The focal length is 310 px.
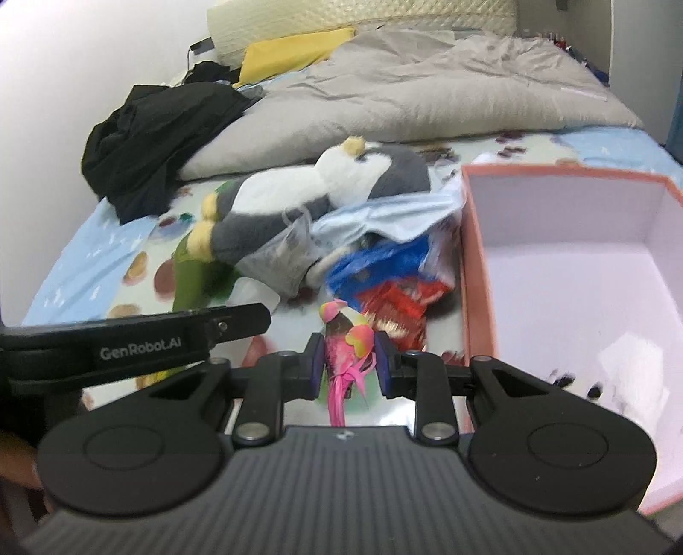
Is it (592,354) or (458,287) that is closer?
(592,354)

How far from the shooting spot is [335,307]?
0.479 ft

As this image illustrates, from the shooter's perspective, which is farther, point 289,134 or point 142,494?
point 289,134

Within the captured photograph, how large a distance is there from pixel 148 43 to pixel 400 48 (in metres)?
1.728

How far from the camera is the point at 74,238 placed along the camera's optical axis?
27.43 inches

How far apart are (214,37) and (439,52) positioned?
1.442 meters

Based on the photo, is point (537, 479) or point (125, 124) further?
point (125, 124)

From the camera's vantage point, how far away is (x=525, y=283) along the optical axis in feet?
1.079

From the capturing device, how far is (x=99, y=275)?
0.523 m

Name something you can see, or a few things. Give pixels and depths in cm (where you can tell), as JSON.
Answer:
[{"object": "pink open box", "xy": [568, 265], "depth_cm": 32.7}, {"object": "small pink toy bird", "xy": [347, 346], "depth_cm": 13.5}, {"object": "small panda plush", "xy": [572, 380]}]

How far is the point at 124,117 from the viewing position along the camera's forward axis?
0.593m

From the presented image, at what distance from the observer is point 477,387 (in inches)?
3.13

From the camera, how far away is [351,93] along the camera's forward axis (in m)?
0.697

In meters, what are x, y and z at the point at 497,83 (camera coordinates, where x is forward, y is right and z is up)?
(0.538, 0.321, 0.383)

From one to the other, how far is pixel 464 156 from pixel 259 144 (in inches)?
15.91

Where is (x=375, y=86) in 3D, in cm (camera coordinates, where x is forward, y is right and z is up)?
(68.3, 6.9, 42.7)

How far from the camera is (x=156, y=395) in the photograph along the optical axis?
67mm

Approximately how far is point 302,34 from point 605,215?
1.766 metres
